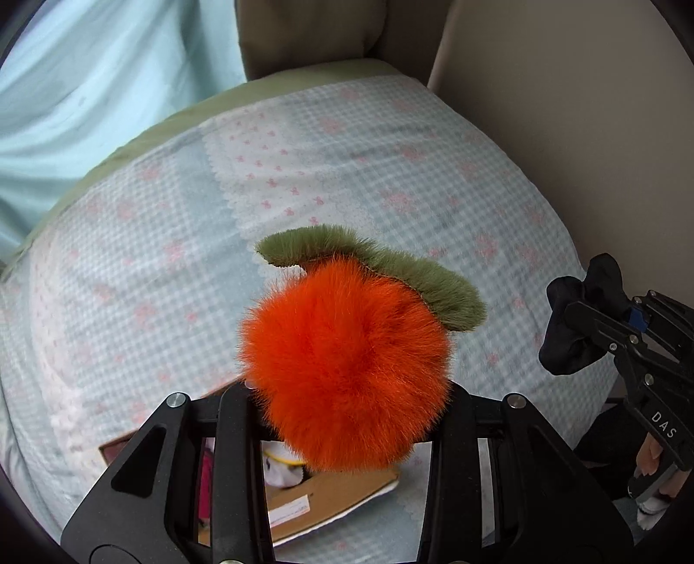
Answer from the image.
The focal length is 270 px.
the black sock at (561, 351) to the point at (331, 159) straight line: 42 centimeters
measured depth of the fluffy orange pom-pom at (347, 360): 6 centimeters
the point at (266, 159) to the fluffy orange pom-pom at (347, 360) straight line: 44 centimeters
